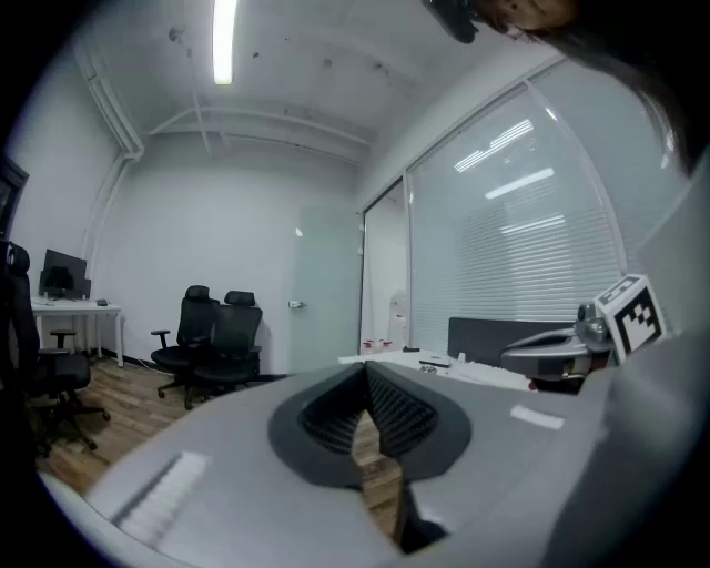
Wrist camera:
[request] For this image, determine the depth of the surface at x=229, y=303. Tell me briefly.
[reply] Its depth is about 149 cm.
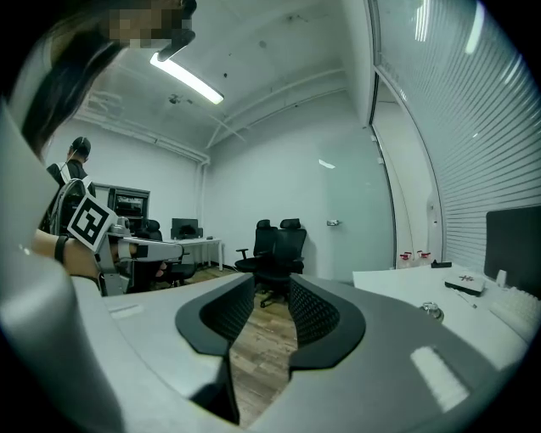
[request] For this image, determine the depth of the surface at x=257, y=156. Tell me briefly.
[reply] Its depth is about 231 cm.
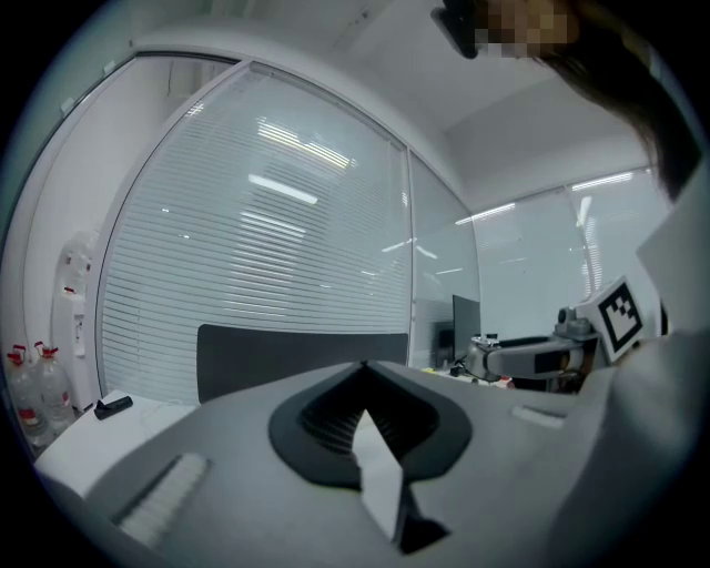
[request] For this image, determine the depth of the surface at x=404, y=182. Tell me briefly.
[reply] Its depth is about 97 cm.
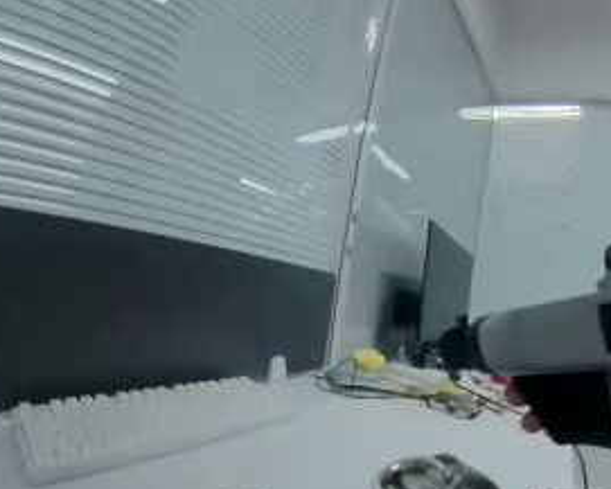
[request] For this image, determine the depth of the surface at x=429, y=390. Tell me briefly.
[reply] Its depth is about 65 cm.
